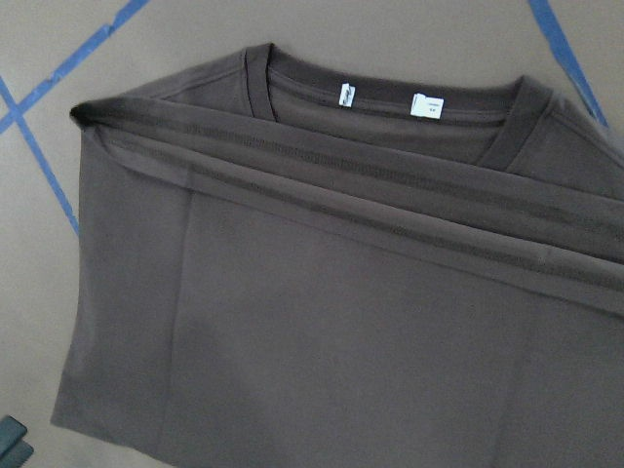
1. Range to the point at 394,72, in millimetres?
297
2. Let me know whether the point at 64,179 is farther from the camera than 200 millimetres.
Yep
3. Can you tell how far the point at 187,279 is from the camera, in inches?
14.8
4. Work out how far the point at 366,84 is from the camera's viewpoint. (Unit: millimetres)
304
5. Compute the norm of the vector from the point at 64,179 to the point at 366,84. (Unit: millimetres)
275
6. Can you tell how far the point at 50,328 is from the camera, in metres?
0.437
